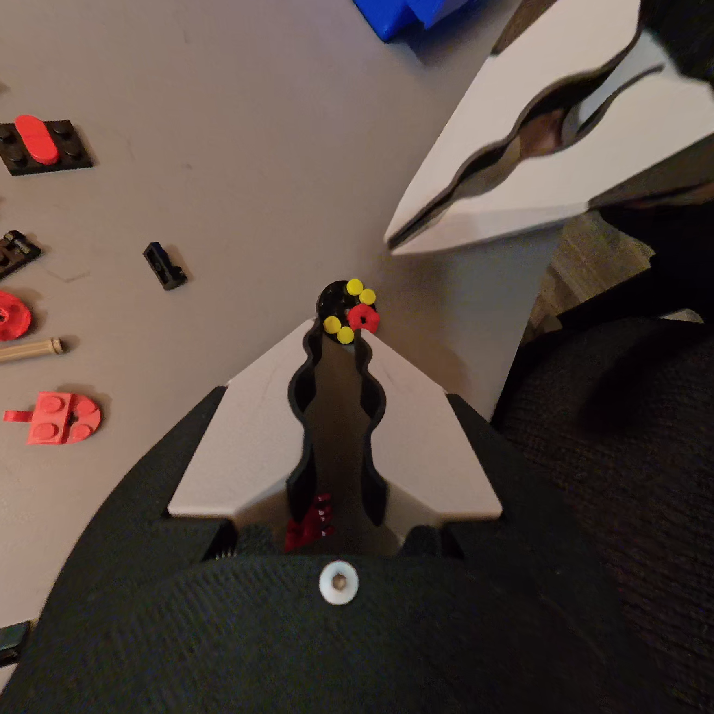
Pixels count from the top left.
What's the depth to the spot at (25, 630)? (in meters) 0.090 metres
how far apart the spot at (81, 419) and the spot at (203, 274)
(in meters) 0.067 metres
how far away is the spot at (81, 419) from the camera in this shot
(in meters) 0.104 metres
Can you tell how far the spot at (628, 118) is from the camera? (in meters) 0.105 metres
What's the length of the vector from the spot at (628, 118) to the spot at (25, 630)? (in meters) 0.237 metres
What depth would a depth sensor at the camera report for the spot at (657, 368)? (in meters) 0.191 metres
